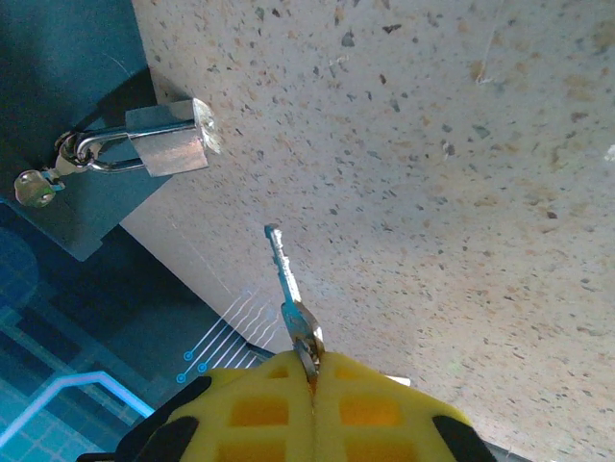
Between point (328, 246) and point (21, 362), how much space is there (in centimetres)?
69.8

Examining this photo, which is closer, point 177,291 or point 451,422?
point 451,422

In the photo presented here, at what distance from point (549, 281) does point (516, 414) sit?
0.364 feet

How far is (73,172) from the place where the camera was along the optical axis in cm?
15.3

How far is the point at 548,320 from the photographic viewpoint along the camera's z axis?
113 millimetres

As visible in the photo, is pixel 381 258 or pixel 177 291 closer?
pixel 381 258

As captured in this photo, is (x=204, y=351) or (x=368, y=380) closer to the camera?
(x=368, y=380)

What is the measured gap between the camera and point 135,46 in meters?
0.14

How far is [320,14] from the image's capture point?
0.09 m

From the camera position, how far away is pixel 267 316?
0.39 meters

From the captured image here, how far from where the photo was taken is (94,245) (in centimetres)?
20.9

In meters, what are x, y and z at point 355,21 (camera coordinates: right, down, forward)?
(0.010, -0.046, 0.080)

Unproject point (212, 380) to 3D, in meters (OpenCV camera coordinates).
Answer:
(-0.031, 0.047, 0.122)

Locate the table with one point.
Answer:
[461,192]

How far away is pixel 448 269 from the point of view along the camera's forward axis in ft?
0.41

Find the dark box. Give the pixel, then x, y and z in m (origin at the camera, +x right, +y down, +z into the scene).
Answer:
(58, 87), at (-0.084, -0.050, 0.125)

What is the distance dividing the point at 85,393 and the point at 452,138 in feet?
2.54

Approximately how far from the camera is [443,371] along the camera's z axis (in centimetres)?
19.5

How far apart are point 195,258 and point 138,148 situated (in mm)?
275
